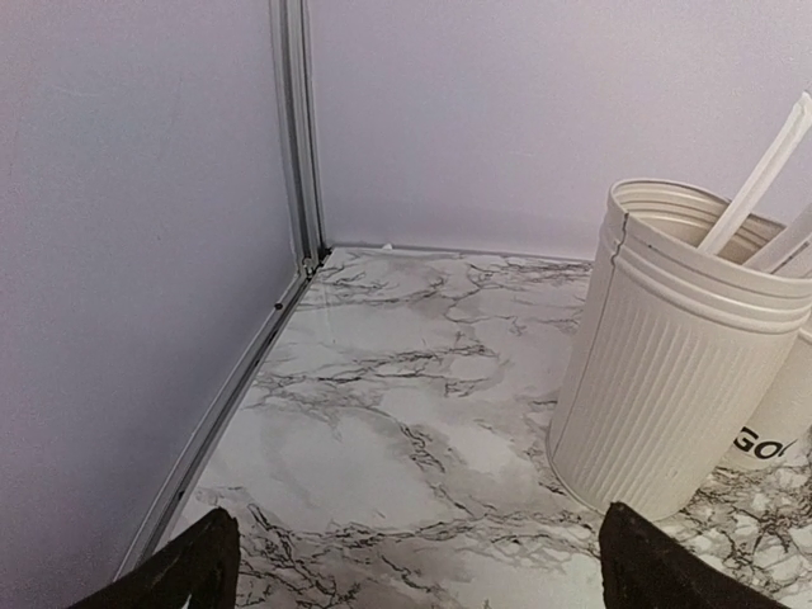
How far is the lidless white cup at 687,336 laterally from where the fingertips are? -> 3.9 inches right
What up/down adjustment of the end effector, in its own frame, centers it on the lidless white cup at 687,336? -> 0.9 inches up
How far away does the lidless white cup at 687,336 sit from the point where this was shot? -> Around 5.4 inches
